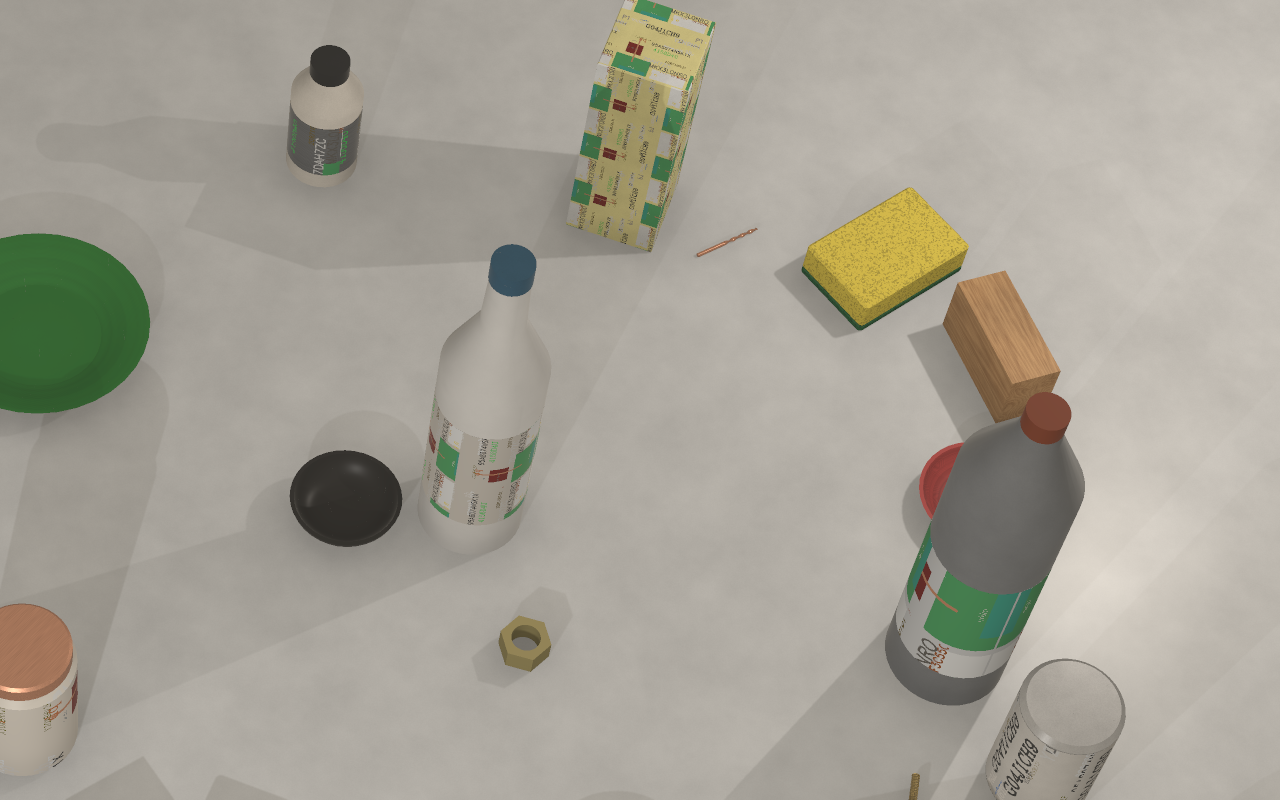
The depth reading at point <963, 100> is 8.6 ft.
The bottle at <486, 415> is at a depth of 7.1 ft.
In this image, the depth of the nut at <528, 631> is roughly 7.5 ft.
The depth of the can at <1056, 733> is 7.1 ft.
